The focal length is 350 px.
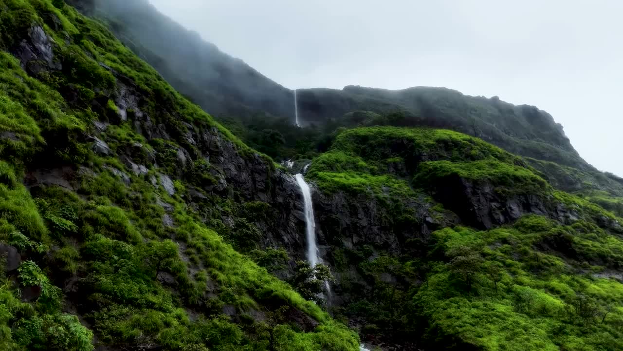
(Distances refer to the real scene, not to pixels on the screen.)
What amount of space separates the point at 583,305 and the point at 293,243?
983 inches

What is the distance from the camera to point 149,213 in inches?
789

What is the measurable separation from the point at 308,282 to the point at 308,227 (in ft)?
46.7

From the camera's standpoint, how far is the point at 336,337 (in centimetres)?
1934

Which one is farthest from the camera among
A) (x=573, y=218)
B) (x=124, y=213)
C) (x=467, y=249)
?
(x=573, y=218)

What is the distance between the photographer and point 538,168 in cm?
7606

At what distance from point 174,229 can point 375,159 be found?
45.3 meters

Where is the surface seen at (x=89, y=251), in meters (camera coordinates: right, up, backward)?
(-8.97, -3.05, -14.26)

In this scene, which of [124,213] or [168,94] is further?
[168,94]

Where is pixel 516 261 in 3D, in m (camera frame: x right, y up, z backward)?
(21.00, -8.81, -36.25)

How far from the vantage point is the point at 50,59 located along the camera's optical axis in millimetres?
23188

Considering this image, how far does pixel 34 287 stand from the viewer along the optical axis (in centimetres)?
1072

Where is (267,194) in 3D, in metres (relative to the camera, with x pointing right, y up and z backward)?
(-4.67, -2.01, -37.88)

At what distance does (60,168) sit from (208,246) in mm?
8745

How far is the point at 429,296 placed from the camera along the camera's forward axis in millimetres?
32594

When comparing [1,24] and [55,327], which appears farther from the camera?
[1,24]

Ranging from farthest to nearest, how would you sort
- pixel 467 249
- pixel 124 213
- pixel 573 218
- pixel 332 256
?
pixel 573 218 → pixel 332 256 → pixel 467 249 → pixel 124 213

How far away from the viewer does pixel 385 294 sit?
116 feet

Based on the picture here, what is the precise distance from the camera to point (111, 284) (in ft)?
44.2

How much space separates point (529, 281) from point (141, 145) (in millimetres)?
35265

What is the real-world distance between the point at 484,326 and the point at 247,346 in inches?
778

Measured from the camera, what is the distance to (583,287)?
32562 millimetres

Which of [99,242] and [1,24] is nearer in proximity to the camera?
[99,242]
